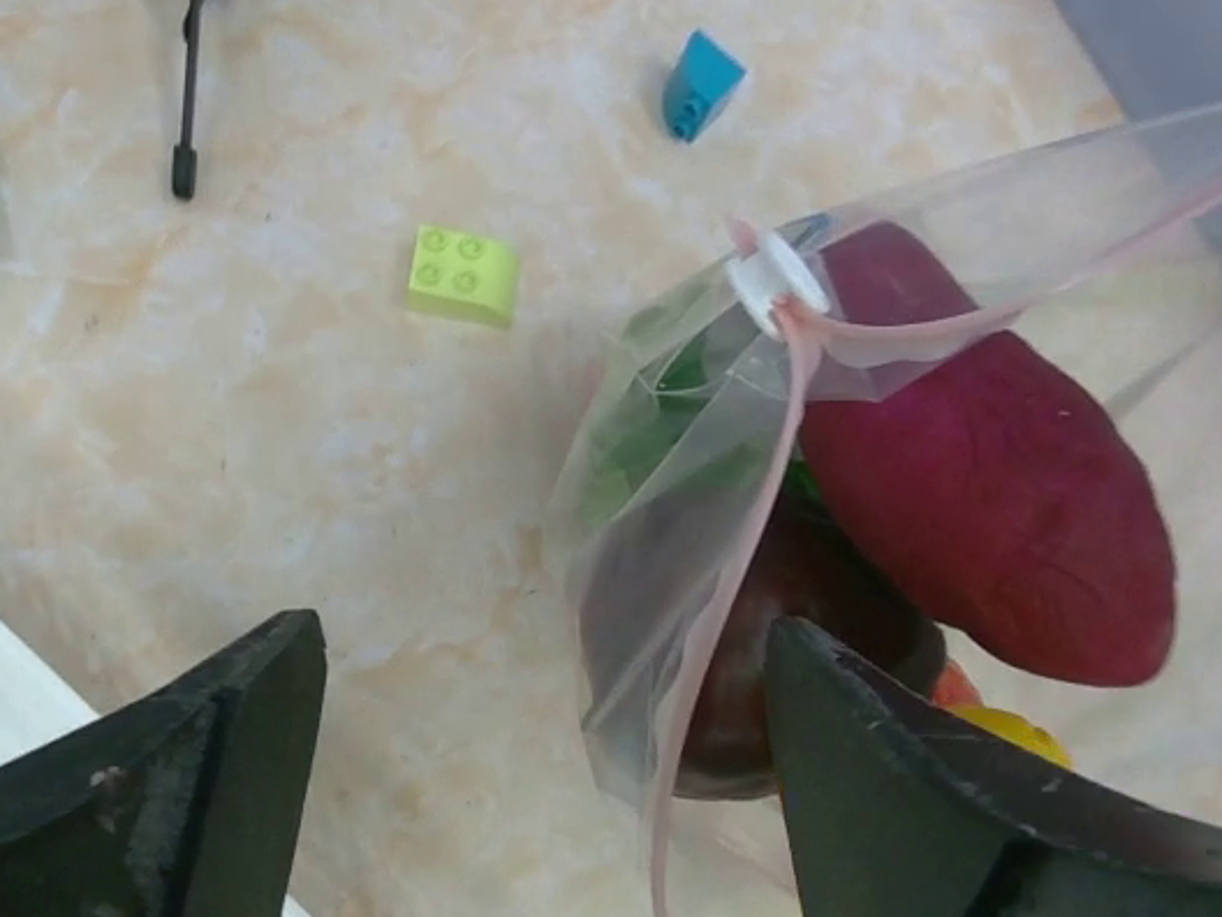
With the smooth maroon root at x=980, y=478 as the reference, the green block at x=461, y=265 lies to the left in the picture.
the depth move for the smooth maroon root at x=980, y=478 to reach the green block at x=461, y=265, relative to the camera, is farther
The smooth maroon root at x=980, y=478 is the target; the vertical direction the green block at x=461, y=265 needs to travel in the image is down.
